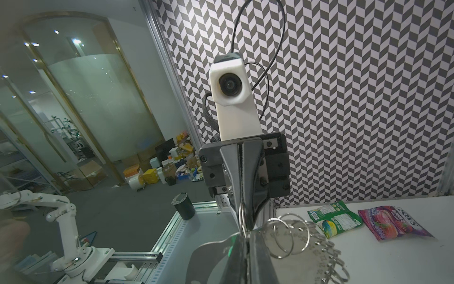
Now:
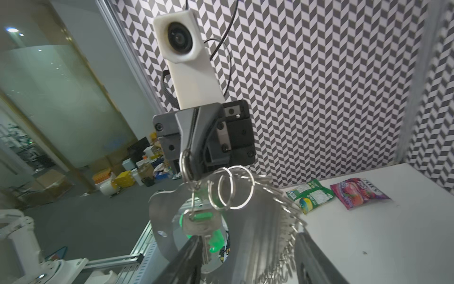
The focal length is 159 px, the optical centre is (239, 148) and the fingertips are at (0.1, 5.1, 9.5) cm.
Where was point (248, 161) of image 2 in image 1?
[283, 193]
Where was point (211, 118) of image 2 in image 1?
[256, 161]
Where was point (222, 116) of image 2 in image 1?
[262, 152]
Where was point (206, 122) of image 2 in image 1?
[252, 166]
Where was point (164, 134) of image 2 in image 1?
[207, 165]
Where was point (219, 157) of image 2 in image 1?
[258, 191]
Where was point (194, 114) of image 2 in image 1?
[238, 153]
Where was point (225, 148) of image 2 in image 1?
[263, 181]
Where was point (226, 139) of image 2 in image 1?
[264, 172]
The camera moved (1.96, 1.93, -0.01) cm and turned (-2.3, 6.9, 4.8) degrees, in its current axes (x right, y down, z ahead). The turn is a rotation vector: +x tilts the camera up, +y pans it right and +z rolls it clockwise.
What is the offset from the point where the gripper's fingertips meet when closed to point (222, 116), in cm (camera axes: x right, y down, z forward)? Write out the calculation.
In image 1: (262, 152)
Lens distortion: small, but non-square pixels can throw off triangulation
Estimated depth ≈ 15.3 cm
Right of the camera ≈ -1.7 cm
Down from the camera ≈ -2.9 cm
Offset = (right, down, depth) − fingertips = (-1.7, -2.9, 15.3) − (0.1, 5.1, 9.5) = (-1.8, -8.0, 5.8) cm
Is that point where the fingertips would close? no
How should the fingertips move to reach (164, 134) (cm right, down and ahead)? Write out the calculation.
In image 1: (207, 165)
Lens distortion: small, but non-square pixels can throw off triangulation
Estimated depth ≈ 16.1 cm
Right of the camera ≈ -7.7 cm
Down from the camera ≈ -1.3 cm
Offset = (right, down, depth) − fingertips = (-7.7, -1.3, 16.1) − (0.1, 5.1, 9.5) = (-7.8, -6.4, 6.6) cm
Is that point where the fingertips would close? no
